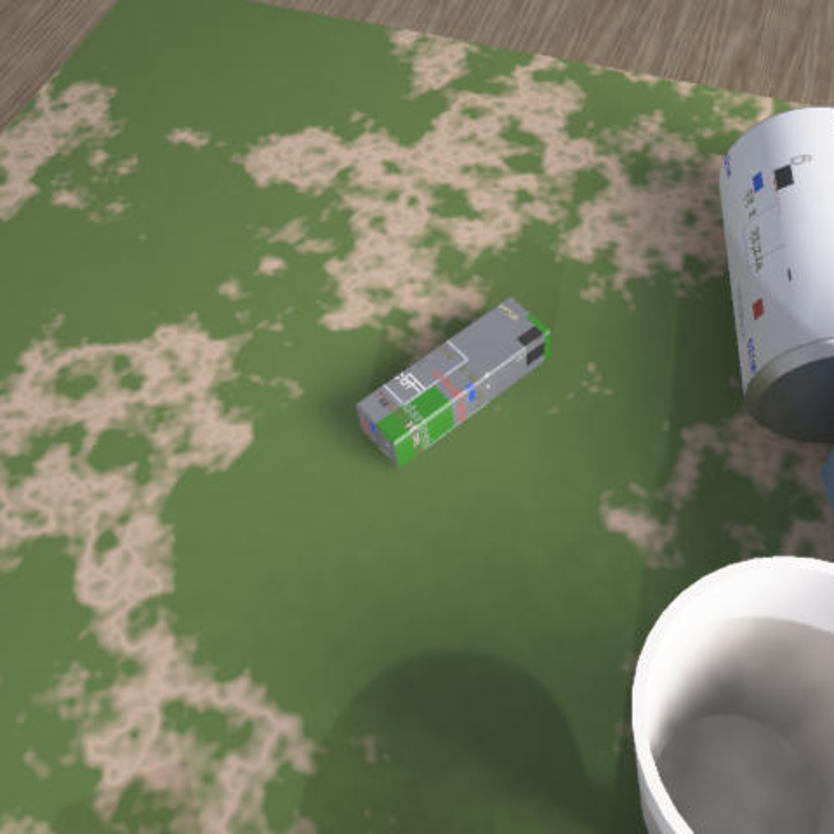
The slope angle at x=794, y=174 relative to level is 24 deg.
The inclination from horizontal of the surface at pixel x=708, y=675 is 82 deg.
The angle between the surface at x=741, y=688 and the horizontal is 82 deg.
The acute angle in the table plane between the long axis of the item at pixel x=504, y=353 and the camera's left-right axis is 39 deg.
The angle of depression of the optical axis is 57 deg.
